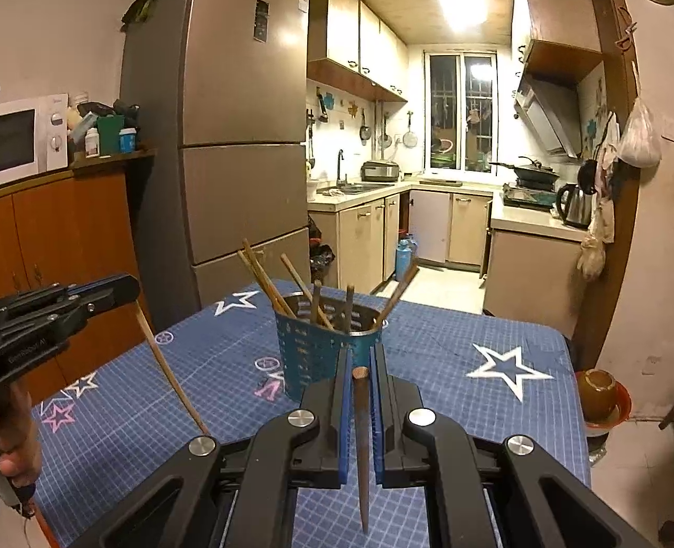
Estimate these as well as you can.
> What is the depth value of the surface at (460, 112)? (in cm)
About 294.1cm.
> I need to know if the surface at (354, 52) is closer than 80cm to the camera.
No.
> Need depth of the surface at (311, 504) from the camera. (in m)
About 0.276m.
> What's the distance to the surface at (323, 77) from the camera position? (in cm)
About 209.8cm.
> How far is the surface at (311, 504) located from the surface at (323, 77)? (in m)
About 2.496m.
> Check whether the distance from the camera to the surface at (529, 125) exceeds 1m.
Yes.
